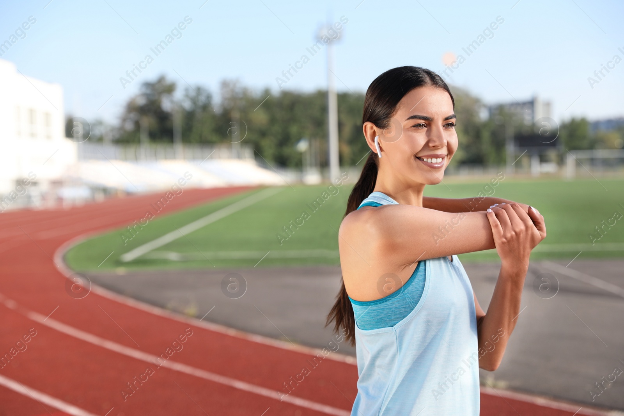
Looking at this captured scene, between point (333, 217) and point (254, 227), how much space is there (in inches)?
210

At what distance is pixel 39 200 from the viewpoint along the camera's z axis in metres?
26.6

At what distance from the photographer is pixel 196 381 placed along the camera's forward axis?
17.0 ft

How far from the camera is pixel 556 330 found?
6.39m

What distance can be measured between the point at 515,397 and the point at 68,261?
35.0ft

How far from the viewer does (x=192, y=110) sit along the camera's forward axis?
67.4 m

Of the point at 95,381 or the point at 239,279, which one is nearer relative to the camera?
the point at 95,381

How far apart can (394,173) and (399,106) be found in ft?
0.57

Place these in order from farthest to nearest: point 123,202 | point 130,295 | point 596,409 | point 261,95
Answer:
point 261,95 → point 123,202 → point 130,295 → point 596,409

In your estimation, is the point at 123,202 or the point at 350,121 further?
the point at 350,121

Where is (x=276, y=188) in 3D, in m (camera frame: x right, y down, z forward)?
(-3.36, -1.87, 48.09)

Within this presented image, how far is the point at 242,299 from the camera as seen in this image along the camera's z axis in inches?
327

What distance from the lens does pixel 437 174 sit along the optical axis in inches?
50.3

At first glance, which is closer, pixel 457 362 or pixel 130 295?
pixel 457 362

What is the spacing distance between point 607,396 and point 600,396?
0.06 meters

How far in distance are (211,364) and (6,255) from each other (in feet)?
33.7

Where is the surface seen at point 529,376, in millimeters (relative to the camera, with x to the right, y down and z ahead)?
(2168, 1673, 5090)

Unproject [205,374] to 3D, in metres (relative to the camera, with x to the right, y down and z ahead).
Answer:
(-1.11, 1.74, 5.33)

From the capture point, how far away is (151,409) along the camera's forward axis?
15.2 feet

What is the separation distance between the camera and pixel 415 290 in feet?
3.94

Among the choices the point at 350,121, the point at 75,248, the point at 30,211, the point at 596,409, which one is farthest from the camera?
the point at 350,121

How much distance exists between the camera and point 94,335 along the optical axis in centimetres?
666

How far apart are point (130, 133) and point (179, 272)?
60.0m
